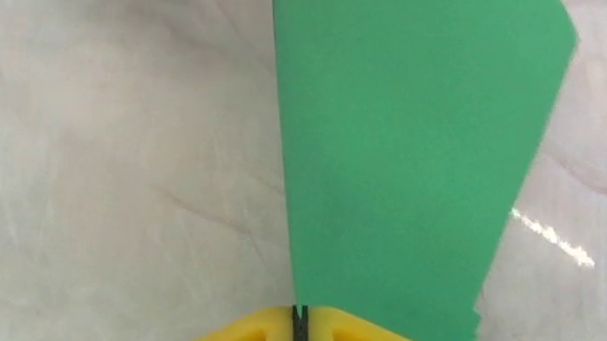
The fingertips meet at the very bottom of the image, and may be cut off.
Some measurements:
To be level with the thin bright green paper sheet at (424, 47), the gripper must still advance 11.1 cm.
To line up with the thin bright green paper sheet, the gripper must shift right.
In the tool frame, the up-or-down offset from the tool line to the thin bright green paper sheet is 1.5 cm up.
